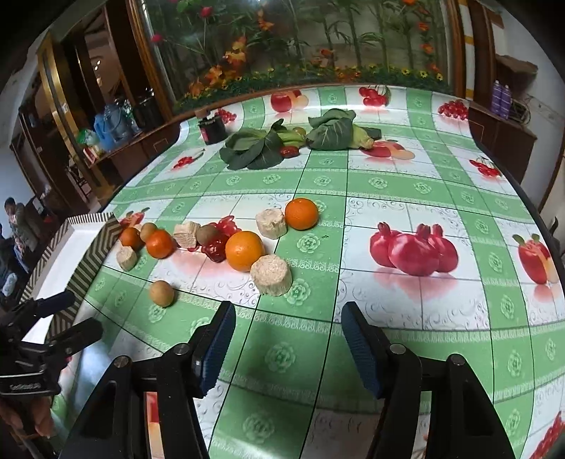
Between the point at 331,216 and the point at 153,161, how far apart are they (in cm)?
52.0

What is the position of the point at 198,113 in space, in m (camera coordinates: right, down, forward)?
(-0.189, -0.304, 0.383)

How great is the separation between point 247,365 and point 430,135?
1.572 feet

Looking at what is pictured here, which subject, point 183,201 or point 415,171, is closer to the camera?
point 415,171

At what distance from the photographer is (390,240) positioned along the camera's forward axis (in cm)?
18.1

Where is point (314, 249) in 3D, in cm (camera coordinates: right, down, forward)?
(2.7, -0.1, 19.0)

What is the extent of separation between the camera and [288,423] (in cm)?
10.4

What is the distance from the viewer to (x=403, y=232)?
0.184 m

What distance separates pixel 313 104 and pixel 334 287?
435 mm

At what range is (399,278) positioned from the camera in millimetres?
156

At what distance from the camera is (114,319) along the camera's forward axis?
17.7 cm

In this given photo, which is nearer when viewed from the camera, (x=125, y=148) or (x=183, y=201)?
(x=183, y=201)

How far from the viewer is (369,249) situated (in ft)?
0.590

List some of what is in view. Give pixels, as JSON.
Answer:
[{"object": "striped white box", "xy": [84, 243]}]

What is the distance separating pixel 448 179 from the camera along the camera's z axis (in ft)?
0.734

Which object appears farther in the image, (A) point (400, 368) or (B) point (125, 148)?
(B) point (125, 148)

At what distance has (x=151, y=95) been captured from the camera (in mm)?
1004

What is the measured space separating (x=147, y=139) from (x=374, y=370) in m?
1.614
